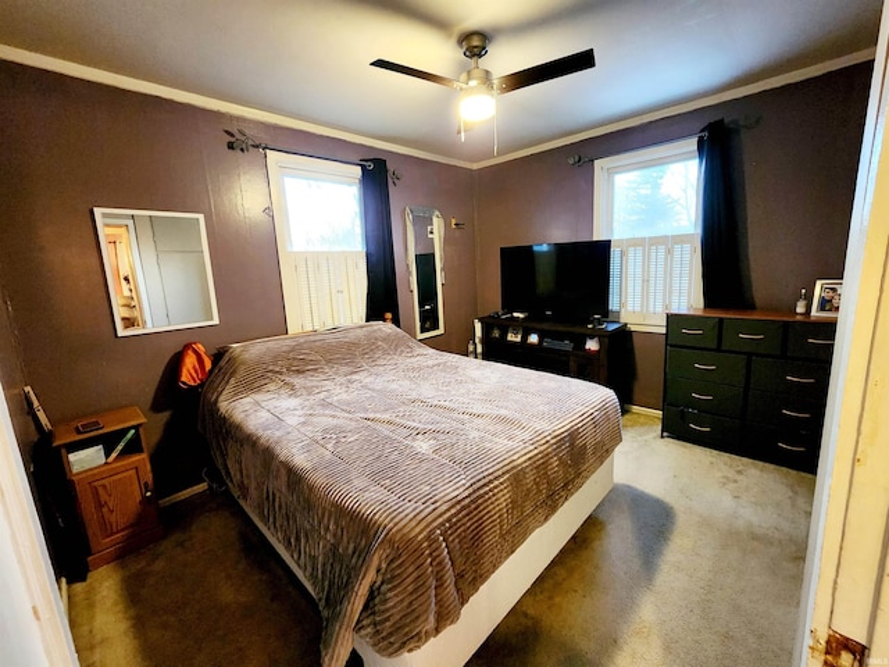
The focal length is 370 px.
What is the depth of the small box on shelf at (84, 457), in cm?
191.2
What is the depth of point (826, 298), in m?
2.438
